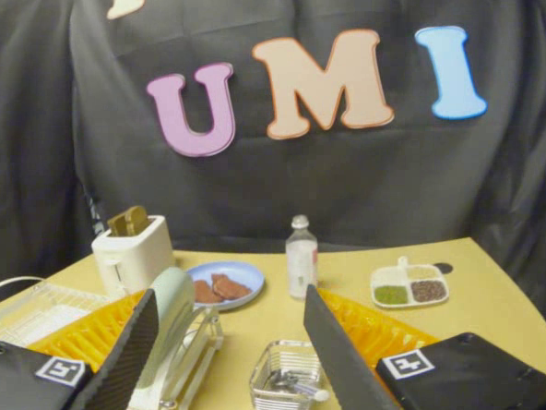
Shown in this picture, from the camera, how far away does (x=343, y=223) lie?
0.92 m

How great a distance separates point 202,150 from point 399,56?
693 mm

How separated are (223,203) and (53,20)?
42.26 inches

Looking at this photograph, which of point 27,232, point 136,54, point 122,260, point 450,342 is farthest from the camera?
point 136,54

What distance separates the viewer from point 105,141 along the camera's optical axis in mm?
958

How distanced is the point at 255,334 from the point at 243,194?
1.848 feet

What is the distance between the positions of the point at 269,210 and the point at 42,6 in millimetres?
1254

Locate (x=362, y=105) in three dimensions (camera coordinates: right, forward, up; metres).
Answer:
(0.257, 0.780, 0.309)

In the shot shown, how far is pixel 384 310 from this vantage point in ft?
1.67

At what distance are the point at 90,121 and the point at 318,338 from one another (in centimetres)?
112.7

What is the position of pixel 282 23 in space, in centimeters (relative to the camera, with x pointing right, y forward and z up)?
(4.7, 74.8, 61.2)

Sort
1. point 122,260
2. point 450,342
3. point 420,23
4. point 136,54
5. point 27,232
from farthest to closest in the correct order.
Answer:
point 136,54 > point 27,232 > point 420,23 > point 122,260 > point 450,342

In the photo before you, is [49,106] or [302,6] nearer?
[302,6]

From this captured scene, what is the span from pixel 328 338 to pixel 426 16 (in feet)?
3.21

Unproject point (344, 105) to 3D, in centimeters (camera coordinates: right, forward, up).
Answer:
(20.9, 79.8, 31.4)

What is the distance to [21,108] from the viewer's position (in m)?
0.69

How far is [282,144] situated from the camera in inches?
34.37

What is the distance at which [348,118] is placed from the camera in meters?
0.80

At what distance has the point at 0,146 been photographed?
0.63 meters

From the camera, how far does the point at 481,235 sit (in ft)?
2.48

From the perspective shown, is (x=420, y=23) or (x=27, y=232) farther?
(x=27, y=232)

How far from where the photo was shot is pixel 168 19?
0.80m

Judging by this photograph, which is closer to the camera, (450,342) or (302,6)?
(450,342)
